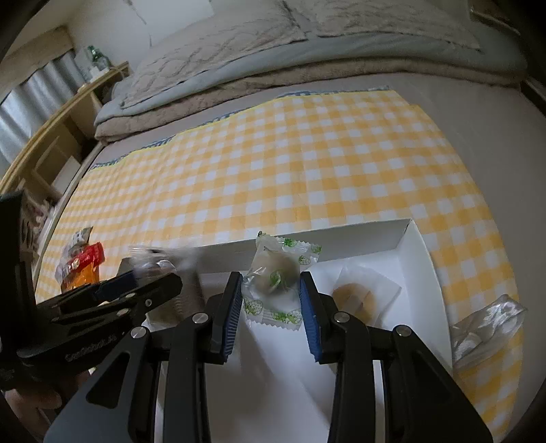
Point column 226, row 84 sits 20.8 in from the camera.
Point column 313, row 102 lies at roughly 14.1 in from the camera.
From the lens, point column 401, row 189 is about 8.5 in away.
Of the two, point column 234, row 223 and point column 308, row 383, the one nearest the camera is point column 308, row 383.
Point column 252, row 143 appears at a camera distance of 13.3 in.
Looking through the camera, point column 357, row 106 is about 12.6 in away.
